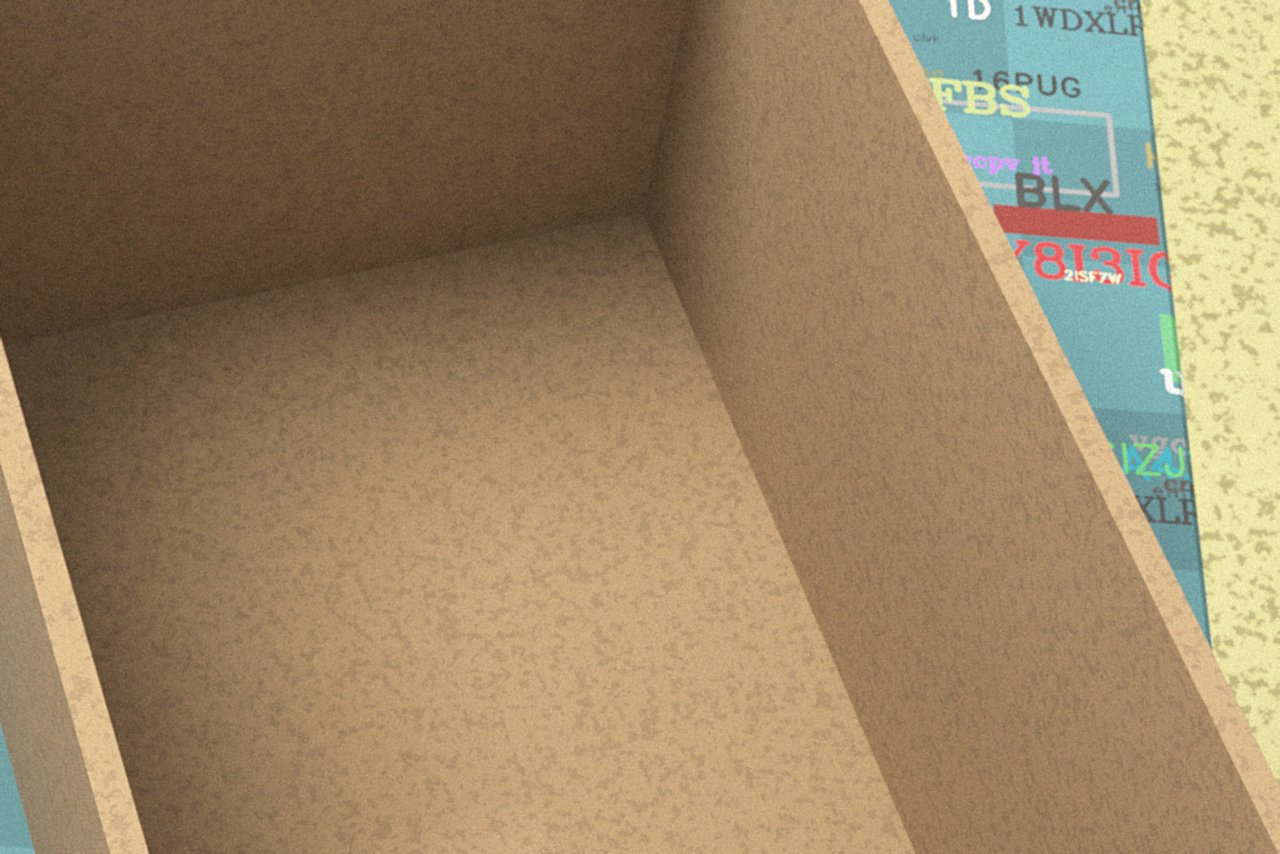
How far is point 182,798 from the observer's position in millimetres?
697

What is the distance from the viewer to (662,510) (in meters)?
0.756

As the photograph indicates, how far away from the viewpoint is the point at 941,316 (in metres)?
0.627

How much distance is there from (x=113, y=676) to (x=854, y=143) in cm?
21.5

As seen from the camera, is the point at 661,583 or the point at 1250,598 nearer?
the point at 661,583

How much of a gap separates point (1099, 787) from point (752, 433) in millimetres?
183

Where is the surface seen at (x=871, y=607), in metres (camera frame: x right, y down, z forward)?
(0.053, 0.042, 0.705)

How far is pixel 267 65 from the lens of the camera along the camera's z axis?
70.2 cm

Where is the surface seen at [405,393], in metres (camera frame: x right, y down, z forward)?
(-0.059, -0.008, 0.765)

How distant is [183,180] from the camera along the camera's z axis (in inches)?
28.64

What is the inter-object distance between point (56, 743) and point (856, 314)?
0.207 meters

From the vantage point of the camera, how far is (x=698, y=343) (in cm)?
78.5

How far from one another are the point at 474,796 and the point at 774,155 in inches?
6.43

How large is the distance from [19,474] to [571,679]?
211 millimetres

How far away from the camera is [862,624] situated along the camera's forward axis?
71.3cm

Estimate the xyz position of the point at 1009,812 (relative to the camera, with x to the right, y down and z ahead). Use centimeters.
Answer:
(7.9, 8.2, 65.1)

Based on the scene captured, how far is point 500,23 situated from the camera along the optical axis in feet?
2.357

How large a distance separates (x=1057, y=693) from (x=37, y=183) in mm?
268

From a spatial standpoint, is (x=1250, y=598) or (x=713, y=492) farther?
(x=1250, y=598)

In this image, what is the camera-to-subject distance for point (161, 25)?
67.8 centimetres
